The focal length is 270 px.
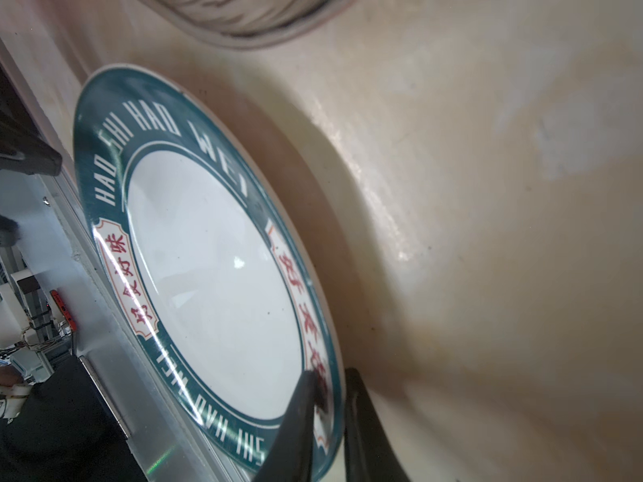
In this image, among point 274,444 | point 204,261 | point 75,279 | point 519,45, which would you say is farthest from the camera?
point 75,279

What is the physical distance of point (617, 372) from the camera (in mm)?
54

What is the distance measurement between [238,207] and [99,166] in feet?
0.317

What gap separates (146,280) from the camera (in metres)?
0.170

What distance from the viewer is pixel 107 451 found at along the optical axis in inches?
26.22

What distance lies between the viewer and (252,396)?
13.8cm

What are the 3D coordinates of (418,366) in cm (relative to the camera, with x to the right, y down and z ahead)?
(3.0, 3.6, 8.4)

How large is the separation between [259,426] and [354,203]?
12.3 cm

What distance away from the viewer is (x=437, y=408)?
0.281ft

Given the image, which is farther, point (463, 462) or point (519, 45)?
point (463, 462)

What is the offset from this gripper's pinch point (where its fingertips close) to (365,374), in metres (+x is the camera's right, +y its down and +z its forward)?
(0.015, -0.002, 0.003)

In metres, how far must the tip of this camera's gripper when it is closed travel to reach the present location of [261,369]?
0.040

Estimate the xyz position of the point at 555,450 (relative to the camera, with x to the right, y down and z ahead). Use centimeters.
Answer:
(5.9, 4.9, 6.8)

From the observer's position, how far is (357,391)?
0.265ft

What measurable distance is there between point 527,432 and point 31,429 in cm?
96.8

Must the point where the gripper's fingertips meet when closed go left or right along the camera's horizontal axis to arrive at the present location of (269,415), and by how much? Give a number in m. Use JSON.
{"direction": "left", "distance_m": 0.026}

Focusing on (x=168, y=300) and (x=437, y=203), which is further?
(x=168, y=300)

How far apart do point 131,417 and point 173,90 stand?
55.4 cm

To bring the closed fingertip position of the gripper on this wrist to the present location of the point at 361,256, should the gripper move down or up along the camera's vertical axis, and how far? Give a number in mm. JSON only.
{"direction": "up", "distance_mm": 43}

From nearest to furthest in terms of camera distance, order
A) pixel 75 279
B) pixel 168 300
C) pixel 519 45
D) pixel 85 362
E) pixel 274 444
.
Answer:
pixel 519 45, pixel 274 444, pixel 168 300, pixel 75 279, pixel 85 362

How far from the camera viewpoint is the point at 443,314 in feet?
0.236

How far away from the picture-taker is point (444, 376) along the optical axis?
0.080 metres

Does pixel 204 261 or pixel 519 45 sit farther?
pixel 204 261

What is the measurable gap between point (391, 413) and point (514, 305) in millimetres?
61

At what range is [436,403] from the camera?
8.5 cm

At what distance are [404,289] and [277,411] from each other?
91 mm

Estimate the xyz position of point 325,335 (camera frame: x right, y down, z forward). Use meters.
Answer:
(0.001, 0.025, 0.079)
